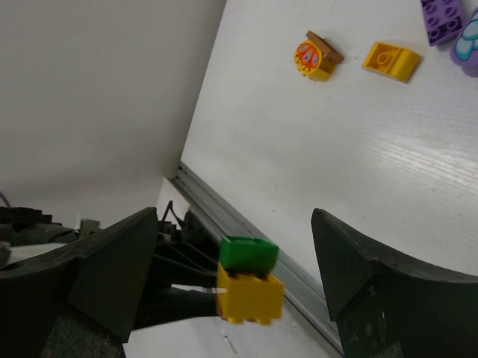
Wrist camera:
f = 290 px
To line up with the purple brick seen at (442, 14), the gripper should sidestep right.
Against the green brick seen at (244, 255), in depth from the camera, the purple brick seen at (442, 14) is farther.
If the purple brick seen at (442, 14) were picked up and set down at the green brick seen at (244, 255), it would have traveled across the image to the left.
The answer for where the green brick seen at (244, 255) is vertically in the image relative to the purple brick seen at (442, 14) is down.
